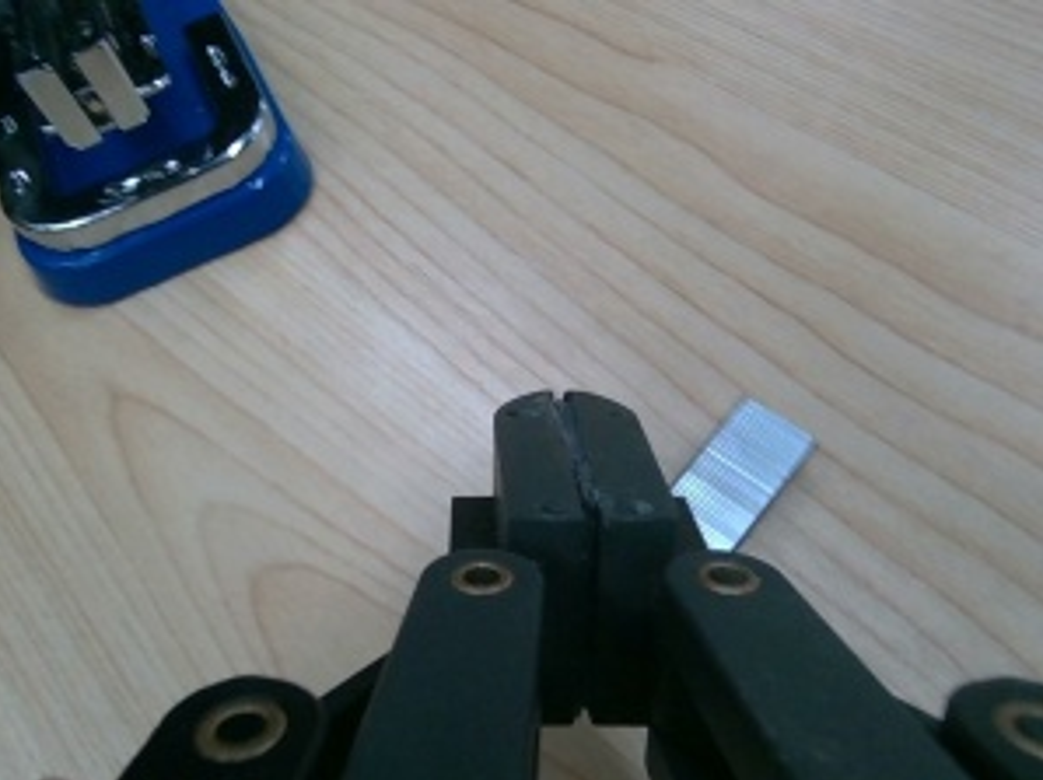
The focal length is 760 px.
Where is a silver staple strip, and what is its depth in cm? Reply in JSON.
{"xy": [754, 452], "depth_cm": 11.7}
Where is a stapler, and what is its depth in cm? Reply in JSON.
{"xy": [152, 166], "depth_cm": 14.0}
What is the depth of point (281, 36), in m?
0.183
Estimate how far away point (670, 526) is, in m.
0.073
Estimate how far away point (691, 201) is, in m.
0.145
